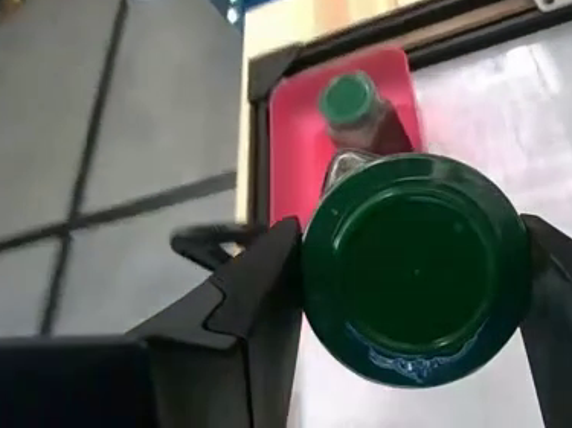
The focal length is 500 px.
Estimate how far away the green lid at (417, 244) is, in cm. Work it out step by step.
Real size: about 4.6 cm
Endpoints: (417, 154), (417, 387)
Apparent size = 387 - 154 = 233 px
Distance = focal length * real size / apparent size = 500 * 4.6 / 233 = 9.9 cm
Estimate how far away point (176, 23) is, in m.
2.30
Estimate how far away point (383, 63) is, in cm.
41.8
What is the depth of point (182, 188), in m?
1.75
